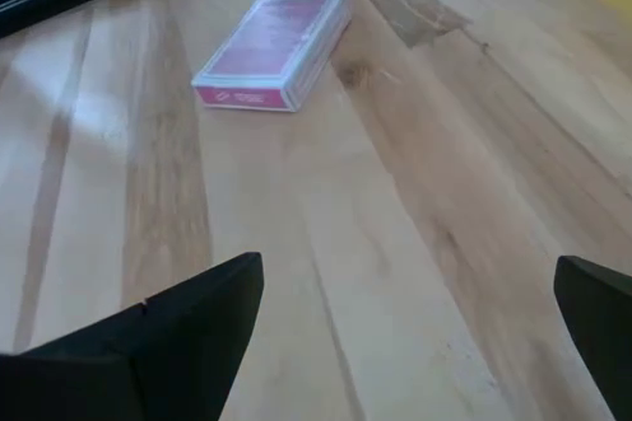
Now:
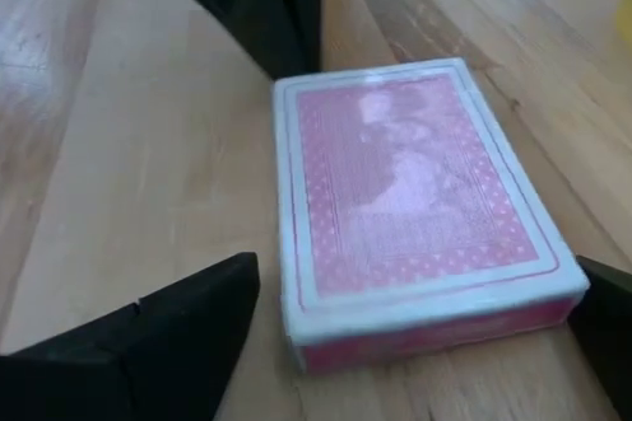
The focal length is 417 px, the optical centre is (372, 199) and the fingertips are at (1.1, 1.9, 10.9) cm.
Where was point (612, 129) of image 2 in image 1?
[555, 48]
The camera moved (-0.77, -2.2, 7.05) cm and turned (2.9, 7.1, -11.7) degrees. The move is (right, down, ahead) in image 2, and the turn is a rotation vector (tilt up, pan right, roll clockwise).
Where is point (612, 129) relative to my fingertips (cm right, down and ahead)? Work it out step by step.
In image 1: (555, 48)
Lens distortion: small
Without the rotation = (555, 48) rotated by (-2.9, -7.1, 11.7) degrees = (517, 110)
Shift in x = 517 - 612 = -95 px
Pixels from centre = 517 - 372 = 145 px
Depth = (focal length · move right - pixels from centre · move ahead) / shift = (417 · (-0.77) - 145 · 7.05) / (-95) = (-321.09 - 1022.25) / (-95) = -1343.34 / (-95) = 14.1 cm
Right of the camera = (x - centre x) · depth / focal length = (612 - 372) · 14.1 / 417 = 8.1 cm
Down from the camera = (y - centre y) · depth / focal length = (129 - 199) · 14.1 / 417 = -2.4 cm
From the fingertips = (right, down, depth) - fingertips = (8.1, -2.4, 14.1) - (1.1, 1.9, 10.9) = (7.0, -4.3, 3.2) cm
Is that point where the fingertips would close? no
